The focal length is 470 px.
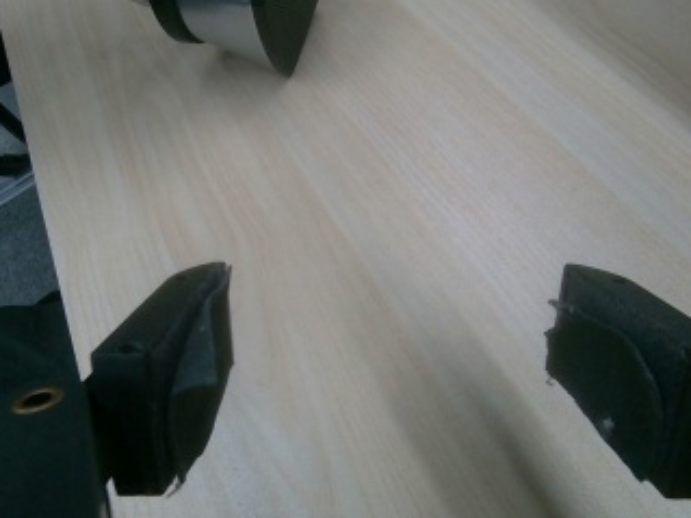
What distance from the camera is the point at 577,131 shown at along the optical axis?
156 millimetres

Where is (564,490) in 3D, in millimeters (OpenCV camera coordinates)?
(56, 59, 119)

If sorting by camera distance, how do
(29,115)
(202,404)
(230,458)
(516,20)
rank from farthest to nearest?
(29,115) → (516,20) → (230,458) → (202,404)

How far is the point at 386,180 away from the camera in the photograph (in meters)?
0.170

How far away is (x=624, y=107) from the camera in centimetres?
15.4

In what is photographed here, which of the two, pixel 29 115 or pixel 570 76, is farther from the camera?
pixel 29 115

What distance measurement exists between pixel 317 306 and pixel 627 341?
101 millimetres

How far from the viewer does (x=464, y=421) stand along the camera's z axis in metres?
0.132

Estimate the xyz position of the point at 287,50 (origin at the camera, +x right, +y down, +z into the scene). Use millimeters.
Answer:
(-25, -88, 198)

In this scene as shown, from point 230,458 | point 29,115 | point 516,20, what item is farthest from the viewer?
point 29,115

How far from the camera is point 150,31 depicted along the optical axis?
0.244m

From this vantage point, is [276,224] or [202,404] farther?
[276,224]

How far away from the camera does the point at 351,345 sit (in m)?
0.150

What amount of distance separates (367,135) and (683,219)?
0.107 m

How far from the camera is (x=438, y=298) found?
0.148 m

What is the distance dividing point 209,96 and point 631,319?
0.637 feet

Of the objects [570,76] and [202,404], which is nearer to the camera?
[202,404]

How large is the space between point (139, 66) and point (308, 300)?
16.1 centimetres

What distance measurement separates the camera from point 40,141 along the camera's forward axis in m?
0.232

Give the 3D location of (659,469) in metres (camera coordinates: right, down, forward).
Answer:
(0.046, 0.031, 0.068)

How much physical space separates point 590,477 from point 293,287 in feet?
0.336

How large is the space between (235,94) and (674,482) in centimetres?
20.1

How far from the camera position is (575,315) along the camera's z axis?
8.5 cm
